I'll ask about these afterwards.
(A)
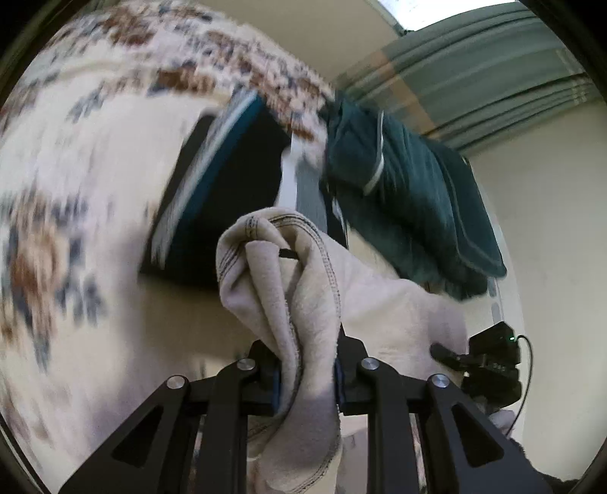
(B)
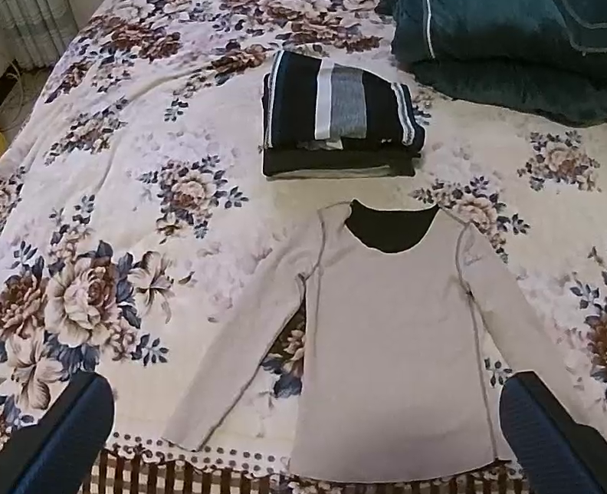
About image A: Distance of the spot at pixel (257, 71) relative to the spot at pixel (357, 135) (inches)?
roughly 15.6 in
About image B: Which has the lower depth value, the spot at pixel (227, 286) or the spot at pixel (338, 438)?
the spot at pixel (338, 438)
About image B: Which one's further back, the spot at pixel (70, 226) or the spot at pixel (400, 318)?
the spot at pixel (70, 226)
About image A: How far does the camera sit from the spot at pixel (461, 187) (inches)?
roughly 28.6 in
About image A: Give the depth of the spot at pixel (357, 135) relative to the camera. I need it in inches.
roughly 23.2 in
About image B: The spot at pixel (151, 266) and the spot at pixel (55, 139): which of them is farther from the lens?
the spot at pixel (55, 139)
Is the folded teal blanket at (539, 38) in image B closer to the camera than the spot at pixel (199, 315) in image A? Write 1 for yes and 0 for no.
0
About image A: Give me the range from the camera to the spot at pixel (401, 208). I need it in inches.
roughly 22.0 in
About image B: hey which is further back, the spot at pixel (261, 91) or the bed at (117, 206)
the spot at pixel (261, 91)
